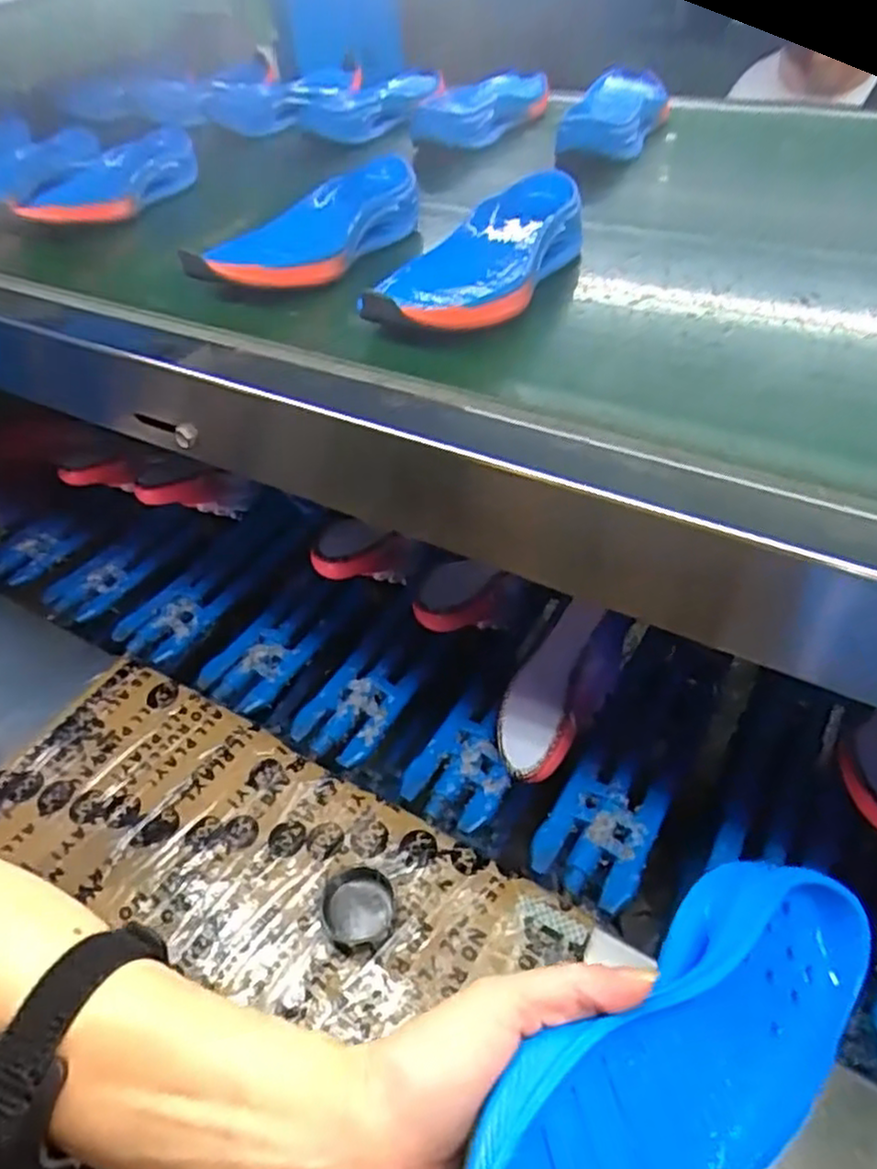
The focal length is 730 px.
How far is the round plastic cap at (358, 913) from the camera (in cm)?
58.1
